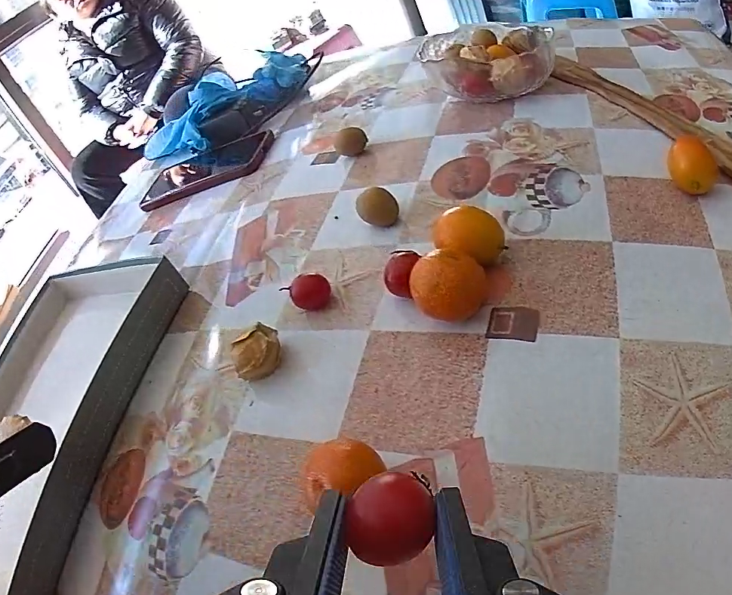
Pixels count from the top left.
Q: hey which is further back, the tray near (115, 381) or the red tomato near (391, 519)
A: The tray.
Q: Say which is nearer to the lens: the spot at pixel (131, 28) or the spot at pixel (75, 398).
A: The spot at pixel (75, 398).
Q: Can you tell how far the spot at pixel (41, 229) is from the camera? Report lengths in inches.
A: 73.8 in.
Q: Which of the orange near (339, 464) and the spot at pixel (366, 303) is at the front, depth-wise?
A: The orange near (339, 464).
